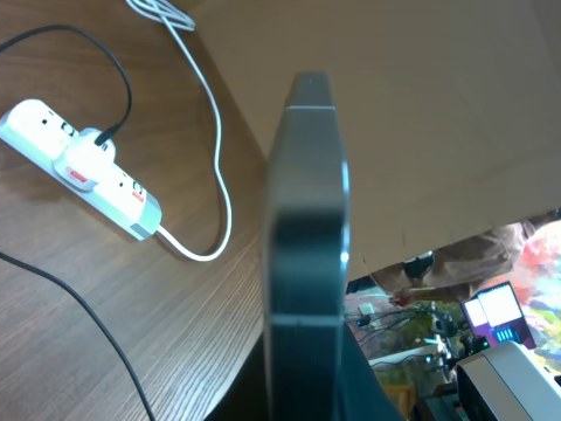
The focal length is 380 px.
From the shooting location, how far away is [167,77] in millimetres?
729

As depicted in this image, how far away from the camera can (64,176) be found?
422 mm

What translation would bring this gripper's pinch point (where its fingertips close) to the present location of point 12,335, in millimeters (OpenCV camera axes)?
(-244, 78, 255)

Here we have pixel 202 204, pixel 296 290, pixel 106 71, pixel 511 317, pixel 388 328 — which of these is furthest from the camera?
pixel 388 328

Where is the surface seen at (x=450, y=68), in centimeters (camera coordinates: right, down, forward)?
(36.9, -30.8, 79.8)

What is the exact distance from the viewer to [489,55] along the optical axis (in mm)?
770

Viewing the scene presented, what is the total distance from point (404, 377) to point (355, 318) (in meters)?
0.53

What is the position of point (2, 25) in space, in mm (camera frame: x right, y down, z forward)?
(-330, -221, 467)

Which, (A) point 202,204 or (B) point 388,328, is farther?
(B) point 388,328

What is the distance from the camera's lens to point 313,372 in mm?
57

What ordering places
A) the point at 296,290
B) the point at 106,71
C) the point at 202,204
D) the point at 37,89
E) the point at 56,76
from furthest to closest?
the point at 202,204 → the point at 106,71 → the point at 56,76 → the point at 37,89 → the point at 296,290

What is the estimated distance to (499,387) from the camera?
0.12m

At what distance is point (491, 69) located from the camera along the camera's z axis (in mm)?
778

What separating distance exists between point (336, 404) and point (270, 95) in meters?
0.92

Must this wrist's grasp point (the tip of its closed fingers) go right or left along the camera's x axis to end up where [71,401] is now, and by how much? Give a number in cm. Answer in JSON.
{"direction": "left", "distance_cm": 20.4}

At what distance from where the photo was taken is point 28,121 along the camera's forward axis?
1.357 ft

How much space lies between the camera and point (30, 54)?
48.4 cm

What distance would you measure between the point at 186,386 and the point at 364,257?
631 millimetres

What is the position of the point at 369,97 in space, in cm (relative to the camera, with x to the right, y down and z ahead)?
(20.7, -26.0, 86.3)

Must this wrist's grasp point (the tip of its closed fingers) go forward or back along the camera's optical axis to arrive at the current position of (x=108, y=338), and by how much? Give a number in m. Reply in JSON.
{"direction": "forward", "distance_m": 0.332}

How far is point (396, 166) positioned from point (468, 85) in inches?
9.14

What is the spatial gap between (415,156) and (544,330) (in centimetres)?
240.2

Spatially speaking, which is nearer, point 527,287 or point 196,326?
point 196,326

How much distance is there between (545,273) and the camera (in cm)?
235.9

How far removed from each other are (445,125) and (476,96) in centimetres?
8.6

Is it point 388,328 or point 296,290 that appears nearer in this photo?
point 296,290

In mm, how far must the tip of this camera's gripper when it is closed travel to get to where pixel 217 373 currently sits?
508
